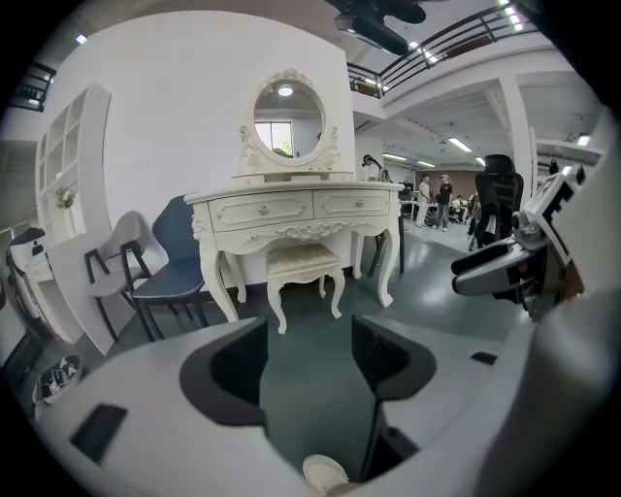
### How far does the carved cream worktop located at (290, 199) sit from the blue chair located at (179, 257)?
773 millimeters.

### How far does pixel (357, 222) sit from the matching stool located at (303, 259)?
287 millimeters.

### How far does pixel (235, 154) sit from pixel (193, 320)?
1045 millimeters.

